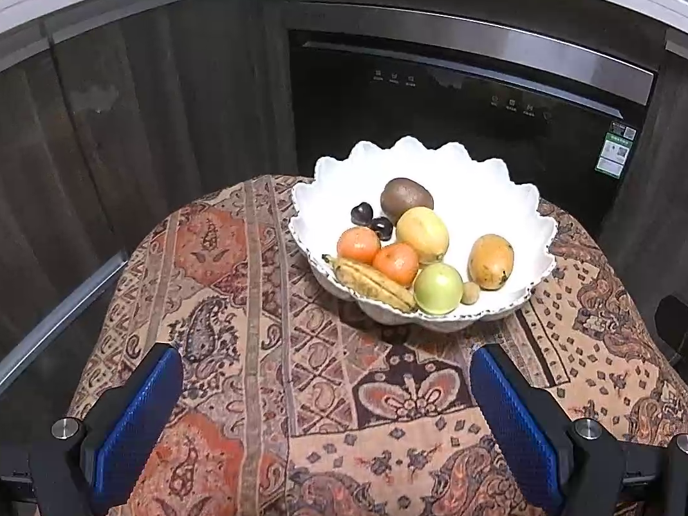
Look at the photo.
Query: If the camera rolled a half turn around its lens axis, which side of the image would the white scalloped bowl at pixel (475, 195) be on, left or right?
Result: Left
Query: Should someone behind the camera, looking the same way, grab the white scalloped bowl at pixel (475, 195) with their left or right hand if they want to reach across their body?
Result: Left
